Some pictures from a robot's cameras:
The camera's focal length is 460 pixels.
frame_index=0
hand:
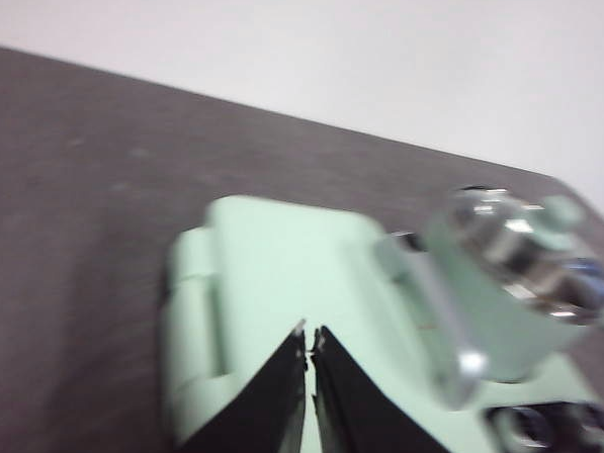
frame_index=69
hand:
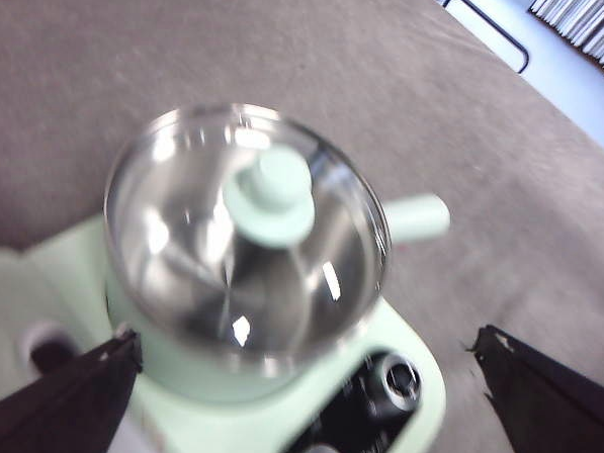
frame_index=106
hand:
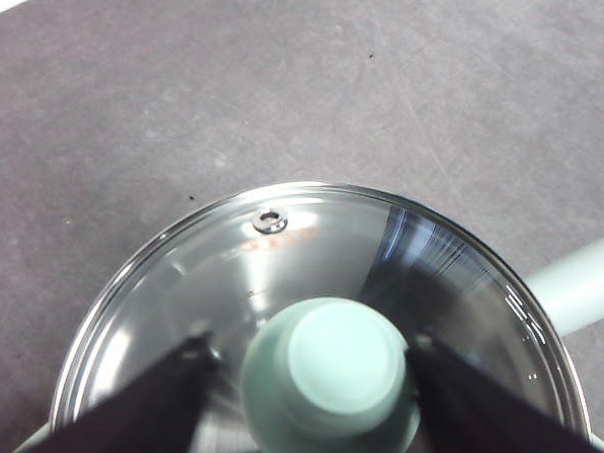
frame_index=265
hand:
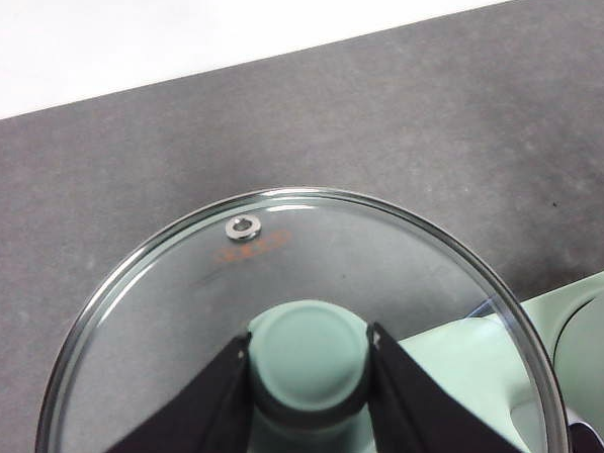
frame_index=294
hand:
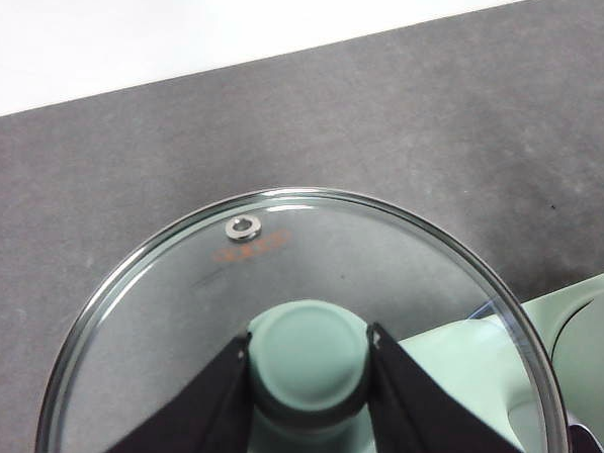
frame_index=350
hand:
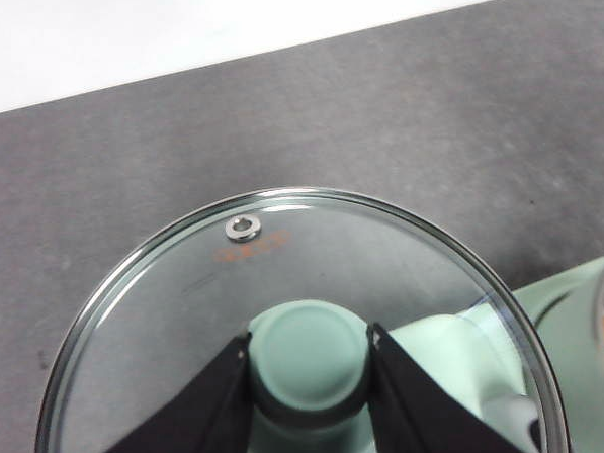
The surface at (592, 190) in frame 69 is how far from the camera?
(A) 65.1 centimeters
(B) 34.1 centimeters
(A)

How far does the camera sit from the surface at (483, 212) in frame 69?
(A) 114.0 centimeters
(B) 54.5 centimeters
(B)

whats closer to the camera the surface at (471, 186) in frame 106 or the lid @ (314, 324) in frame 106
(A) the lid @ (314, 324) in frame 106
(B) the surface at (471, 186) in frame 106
(A)

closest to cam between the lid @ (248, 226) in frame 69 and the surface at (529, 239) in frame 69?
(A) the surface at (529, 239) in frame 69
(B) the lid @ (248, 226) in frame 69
(B)

